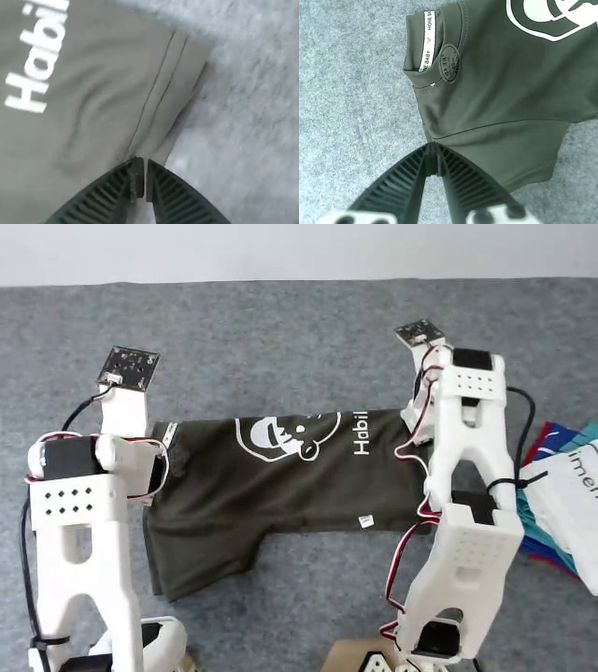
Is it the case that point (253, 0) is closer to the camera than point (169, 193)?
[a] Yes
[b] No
b
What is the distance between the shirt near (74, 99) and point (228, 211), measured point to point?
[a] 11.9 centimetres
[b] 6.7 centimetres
a
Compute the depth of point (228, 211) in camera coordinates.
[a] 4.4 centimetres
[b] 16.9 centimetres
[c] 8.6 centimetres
b
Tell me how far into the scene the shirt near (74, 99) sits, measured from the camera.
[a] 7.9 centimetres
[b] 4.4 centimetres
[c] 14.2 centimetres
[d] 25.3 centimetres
c
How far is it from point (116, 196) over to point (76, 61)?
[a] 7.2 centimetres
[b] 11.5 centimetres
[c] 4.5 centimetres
a
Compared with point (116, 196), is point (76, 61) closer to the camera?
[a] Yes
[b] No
b
